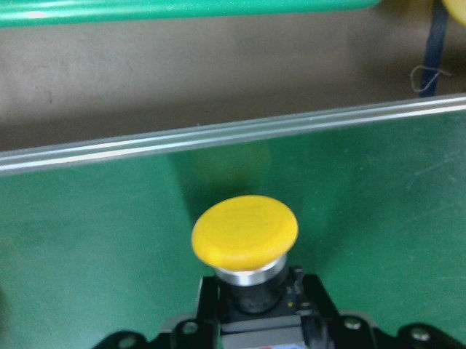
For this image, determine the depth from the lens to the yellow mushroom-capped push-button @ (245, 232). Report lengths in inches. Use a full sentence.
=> The yellow mushroom-capped push-button @ (245, 232) sits 5.1 inches from the camera.
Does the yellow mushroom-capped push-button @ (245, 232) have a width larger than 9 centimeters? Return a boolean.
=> False
